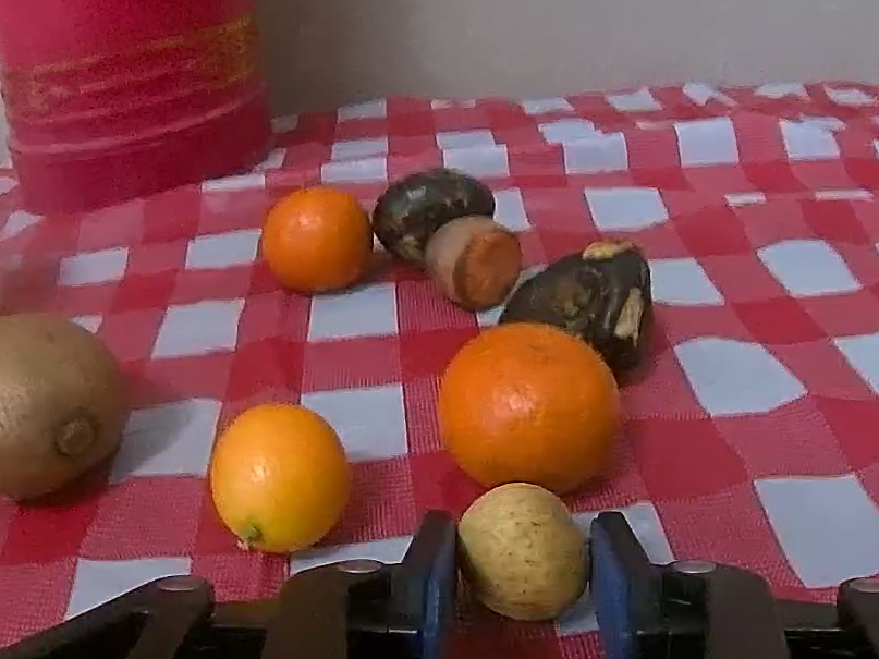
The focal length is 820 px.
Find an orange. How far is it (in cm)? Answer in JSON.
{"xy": [527, 398], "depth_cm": 18.0}
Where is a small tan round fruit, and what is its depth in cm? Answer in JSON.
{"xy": [522, 545], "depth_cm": 14.1}
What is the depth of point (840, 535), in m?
0.182
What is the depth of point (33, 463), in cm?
17.7
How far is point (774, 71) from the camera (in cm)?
55.9
